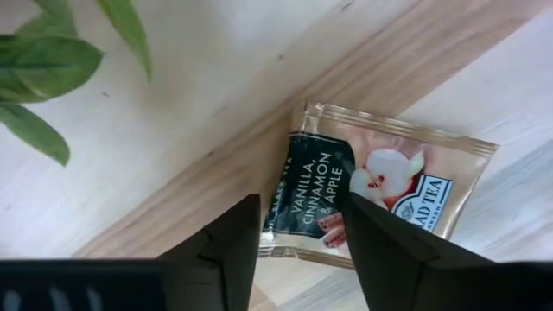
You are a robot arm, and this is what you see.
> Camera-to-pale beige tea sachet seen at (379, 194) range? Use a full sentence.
Measured from the camera, the pale beige tea sachet seen at (379, 194) is 109mm away.
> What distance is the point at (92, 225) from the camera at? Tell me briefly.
The depth of the point at (92, 225) is 117mm.
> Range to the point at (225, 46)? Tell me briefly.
Measured from the camera, the point at (225, 46) is 92mm away.
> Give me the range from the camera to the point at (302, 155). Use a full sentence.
From the look of it, the point at (302, 155) is 103mm from the camera.
